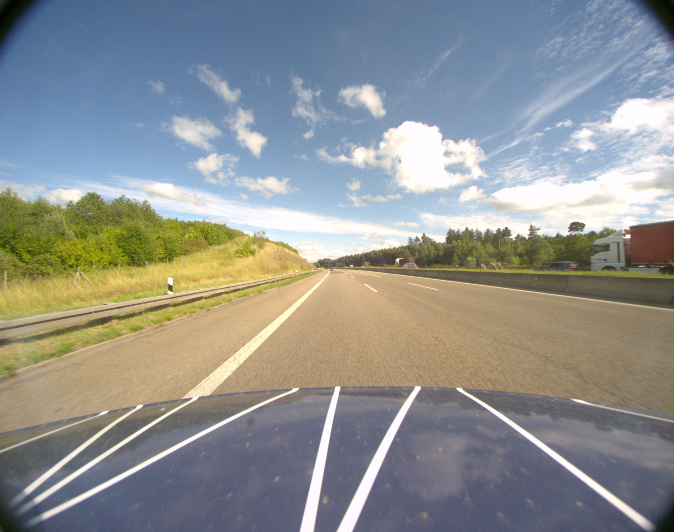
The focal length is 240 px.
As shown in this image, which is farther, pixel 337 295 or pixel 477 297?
pixel 337 295

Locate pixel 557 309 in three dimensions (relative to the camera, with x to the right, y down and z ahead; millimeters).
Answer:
(7198, 1334, 7755)

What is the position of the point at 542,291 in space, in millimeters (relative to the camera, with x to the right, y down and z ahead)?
(10485, 1164, 12168)

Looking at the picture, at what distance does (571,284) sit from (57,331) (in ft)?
57.2

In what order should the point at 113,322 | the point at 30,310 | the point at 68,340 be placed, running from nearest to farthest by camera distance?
the point at 68,340, the point at 113,322, the point at 30,310

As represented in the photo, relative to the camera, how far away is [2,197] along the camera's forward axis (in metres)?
29.6

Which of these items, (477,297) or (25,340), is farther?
(477,297)

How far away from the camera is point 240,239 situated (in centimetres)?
6527

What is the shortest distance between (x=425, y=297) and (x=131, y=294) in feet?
43.9

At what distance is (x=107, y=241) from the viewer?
23.6 m

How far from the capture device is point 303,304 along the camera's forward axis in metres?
10.6

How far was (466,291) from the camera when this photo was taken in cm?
1339

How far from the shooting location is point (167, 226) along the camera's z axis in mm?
43362

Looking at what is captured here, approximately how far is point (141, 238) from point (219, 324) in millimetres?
25574

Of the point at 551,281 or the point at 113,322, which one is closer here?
the point at 113,322

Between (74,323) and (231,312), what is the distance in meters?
4.53

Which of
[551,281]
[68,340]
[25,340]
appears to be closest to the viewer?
[25,340]

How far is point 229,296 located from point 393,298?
8.60 m

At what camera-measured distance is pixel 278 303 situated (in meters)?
11.1

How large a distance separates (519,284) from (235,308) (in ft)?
50.6

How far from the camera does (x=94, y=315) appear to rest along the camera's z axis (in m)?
5.40

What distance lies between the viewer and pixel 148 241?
25.8 m

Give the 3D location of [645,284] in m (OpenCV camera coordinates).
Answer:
(10.68, 0.54, 8.24)
